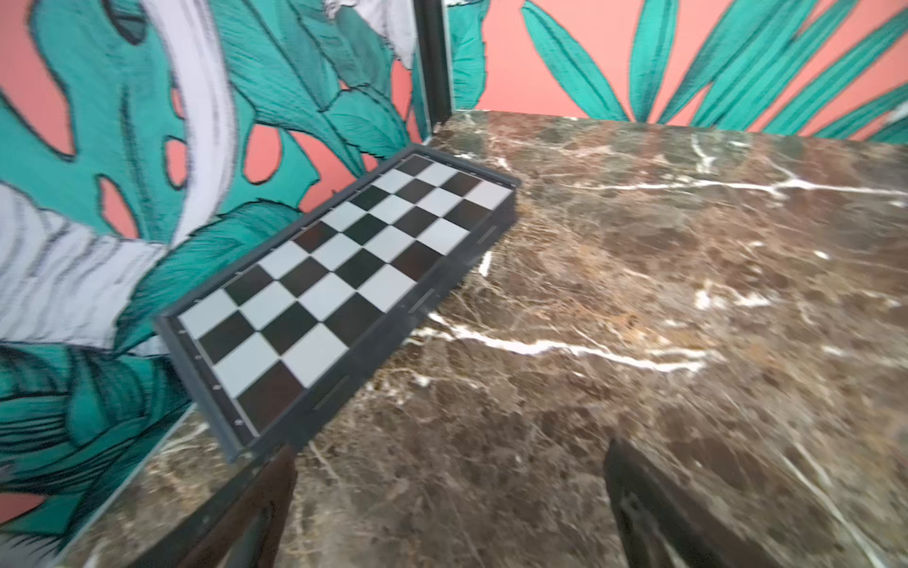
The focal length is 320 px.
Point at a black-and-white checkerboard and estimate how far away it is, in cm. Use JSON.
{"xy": [272, 328], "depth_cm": 19.0}
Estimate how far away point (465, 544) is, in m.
0.146
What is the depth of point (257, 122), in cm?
24.8
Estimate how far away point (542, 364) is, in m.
0.196
